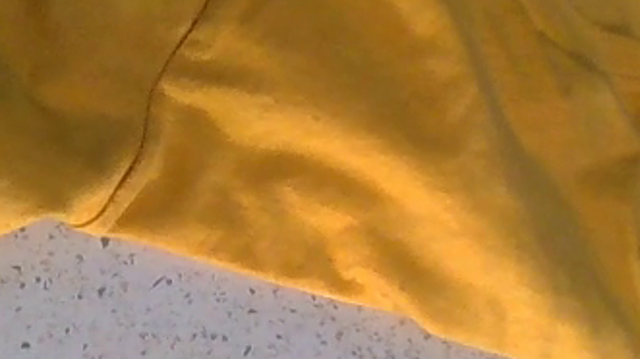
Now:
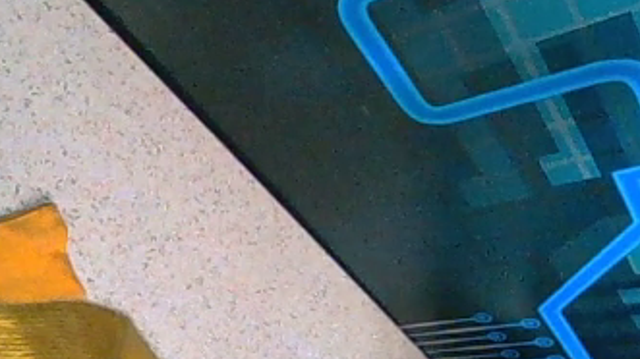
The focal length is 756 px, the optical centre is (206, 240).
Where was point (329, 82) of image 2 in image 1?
out of view
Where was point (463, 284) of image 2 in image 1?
out of view
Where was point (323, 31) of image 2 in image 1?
out of view
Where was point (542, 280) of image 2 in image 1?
out of view
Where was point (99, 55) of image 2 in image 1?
out of view
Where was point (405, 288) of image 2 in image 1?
out of view
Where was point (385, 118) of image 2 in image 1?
out of view
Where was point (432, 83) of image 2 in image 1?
out of view
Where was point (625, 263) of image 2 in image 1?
out of view
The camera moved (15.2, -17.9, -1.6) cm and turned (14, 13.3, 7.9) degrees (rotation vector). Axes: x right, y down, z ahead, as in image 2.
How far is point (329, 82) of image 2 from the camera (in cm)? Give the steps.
Same point in image 1: out of view, so can't triangulate
Depth ≈ 51.5 cm
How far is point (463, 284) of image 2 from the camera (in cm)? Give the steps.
Same point in image 1: out of view, so can't triangulate
Depth ≈ 67.6 cm
